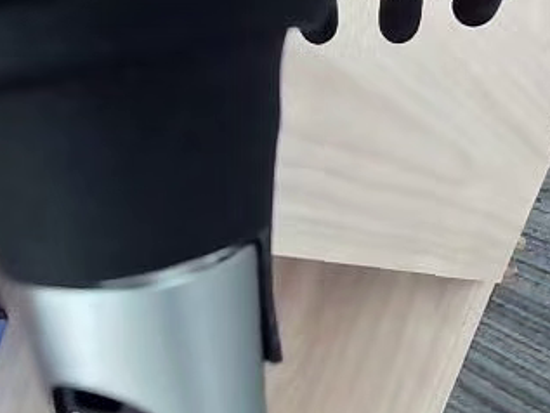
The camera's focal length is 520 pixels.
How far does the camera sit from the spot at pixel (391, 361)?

58.4cm, roughly.

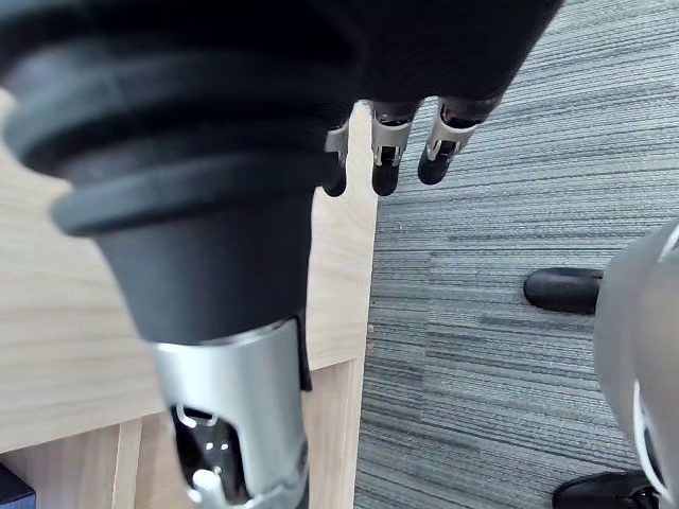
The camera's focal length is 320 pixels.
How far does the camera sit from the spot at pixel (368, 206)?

60.9cm, roughly.

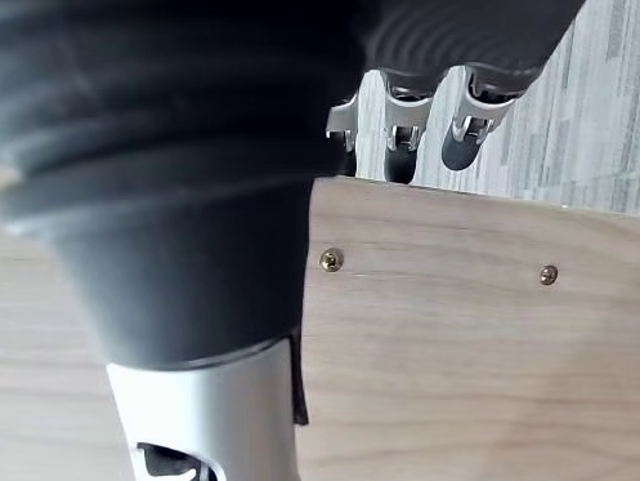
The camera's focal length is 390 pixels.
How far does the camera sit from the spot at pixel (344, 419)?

17.3cm, roughly.

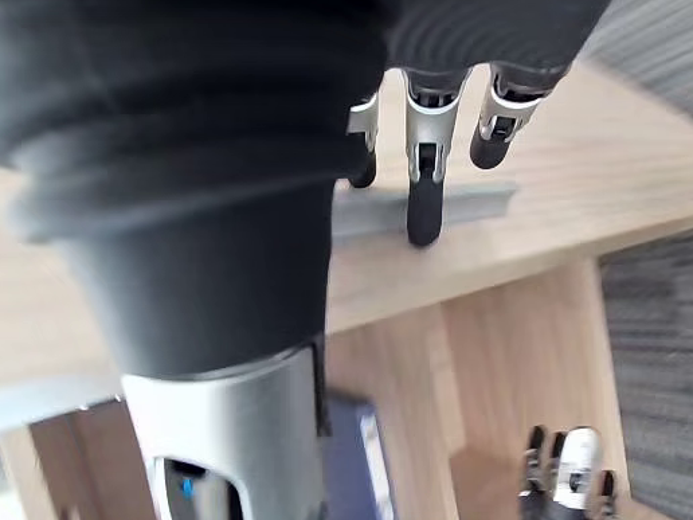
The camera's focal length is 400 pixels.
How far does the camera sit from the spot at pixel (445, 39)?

8.0cm, roughly.

